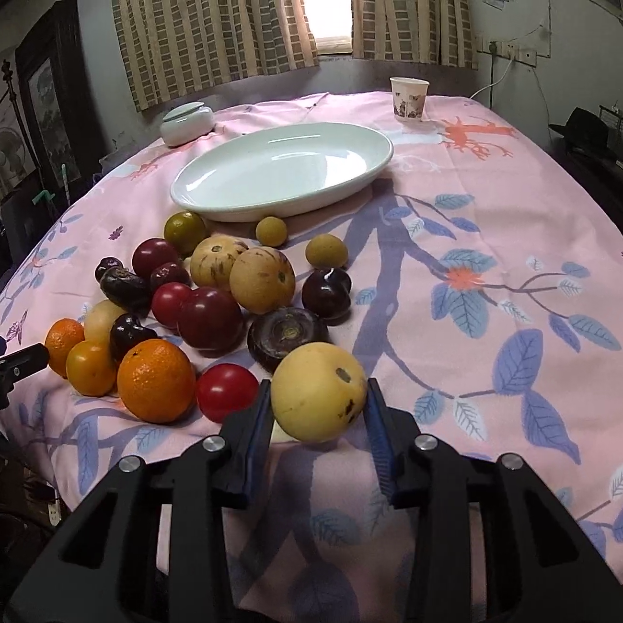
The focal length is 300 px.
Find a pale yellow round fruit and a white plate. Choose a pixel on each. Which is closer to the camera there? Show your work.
Pale yellow round fruit: at (318, 384), depth ≈ 10.0 cm
White plate: at (283, 171), depth ≈ 32.3 cm
Comparison: 10.0 < 32.3
Answer: pale yellow round fruit
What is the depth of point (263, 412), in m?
0.096
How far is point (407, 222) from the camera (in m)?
0.231
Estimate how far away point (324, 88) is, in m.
0.984
